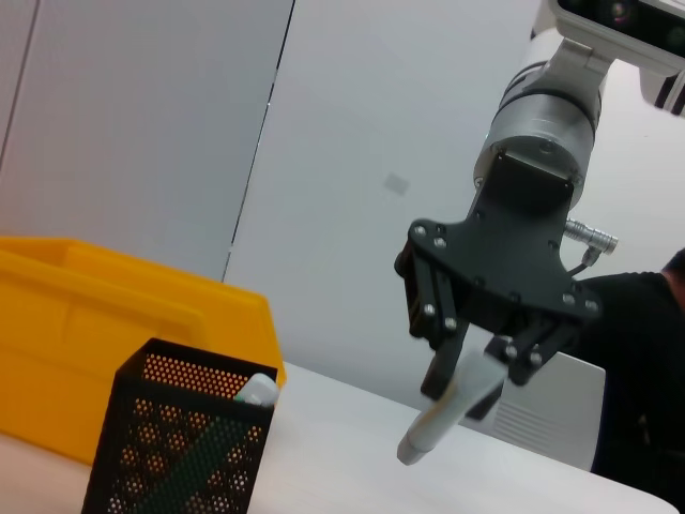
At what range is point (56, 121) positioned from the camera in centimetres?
55.8

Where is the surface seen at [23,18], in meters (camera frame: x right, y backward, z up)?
(-0.238, -0.501, 0.184)

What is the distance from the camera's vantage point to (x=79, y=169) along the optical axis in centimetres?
59.9

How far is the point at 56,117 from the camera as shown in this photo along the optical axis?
0.56 m

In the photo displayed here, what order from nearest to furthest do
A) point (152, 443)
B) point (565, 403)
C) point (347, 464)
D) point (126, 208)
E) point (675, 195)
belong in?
point (152, 443) < point (347, 464) < point (126, 208) < point (565, 403) < point (675, 195)

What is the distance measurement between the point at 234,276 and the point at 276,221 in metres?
0.10

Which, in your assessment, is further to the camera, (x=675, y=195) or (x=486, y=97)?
(x=675, y=195)

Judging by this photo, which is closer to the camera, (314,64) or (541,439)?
(314,64)

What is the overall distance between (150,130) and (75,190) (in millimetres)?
113

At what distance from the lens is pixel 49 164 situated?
1.849 feet

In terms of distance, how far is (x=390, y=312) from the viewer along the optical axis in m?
0.87

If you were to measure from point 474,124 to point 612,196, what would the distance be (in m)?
1.15

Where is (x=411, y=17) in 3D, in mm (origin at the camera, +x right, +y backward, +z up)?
(99, -858, 317)

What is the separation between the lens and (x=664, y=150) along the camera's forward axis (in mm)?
1798

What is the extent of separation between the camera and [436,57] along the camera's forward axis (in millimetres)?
853

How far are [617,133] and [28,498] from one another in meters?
1.80

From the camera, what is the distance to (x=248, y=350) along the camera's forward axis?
0.53 meters

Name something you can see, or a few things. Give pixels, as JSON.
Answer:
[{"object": "glue", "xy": [450, 411]}]
